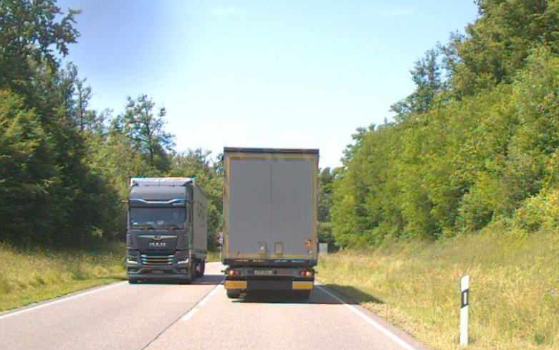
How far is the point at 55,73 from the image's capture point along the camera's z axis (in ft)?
244

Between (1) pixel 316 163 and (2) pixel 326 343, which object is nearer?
(2) pixel 326 343

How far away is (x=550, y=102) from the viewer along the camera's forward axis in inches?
1844

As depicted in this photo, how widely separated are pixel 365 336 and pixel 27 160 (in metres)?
42.7

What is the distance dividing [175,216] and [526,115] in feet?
49.6

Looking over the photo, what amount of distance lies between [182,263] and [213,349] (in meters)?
29.3

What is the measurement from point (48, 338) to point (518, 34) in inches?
1979

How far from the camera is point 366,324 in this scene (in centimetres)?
2298

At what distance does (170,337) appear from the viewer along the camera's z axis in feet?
62.2

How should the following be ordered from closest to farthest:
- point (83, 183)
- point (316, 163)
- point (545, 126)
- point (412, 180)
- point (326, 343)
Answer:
point (326, 343)
point (316, 163)
point (545, 126)
point (412, 180)
point (83, 183)

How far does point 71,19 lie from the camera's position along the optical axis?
7558 centimetres

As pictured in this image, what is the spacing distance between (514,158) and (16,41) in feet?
121

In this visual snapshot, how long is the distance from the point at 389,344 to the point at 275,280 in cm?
1431

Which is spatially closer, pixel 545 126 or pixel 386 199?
pixel 545 126

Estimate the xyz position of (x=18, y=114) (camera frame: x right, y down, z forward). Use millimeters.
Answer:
(-14977, -3281, 67168)

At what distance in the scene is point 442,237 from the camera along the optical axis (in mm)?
60939

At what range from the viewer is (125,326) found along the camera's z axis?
21.7 metres

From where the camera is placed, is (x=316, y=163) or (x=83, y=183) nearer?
(x=316, y=163)

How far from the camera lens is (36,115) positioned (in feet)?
224

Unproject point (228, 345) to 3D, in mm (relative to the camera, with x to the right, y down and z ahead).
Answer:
(-785, 2488, 17687)

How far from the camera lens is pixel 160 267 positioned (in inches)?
1801

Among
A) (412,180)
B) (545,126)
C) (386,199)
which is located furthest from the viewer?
(386,199)

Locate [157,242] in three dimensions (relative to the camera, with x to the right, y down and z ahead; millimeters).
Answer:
(-4853, 2570, 46010)
